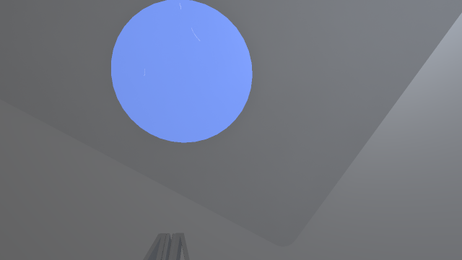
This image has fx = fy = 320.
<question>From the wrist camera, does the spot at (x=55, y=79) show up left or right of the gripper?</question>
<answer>left</answer>
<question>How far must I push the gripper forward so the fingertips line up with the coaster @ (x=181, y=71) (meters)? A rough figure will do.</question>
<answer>0.11 m</answer>
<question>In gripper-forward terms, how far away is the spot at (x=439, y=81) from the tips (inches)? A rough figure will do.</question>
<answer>4 in</answer>
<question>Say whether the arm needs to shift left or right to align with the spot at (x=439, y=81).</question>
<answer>right</answer>
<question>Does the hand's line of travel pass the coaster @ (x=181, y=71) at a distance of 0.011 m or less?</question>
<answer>nope</answer>
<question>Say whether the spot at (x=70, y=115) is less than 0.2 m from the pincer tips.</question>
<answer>yep</answer>
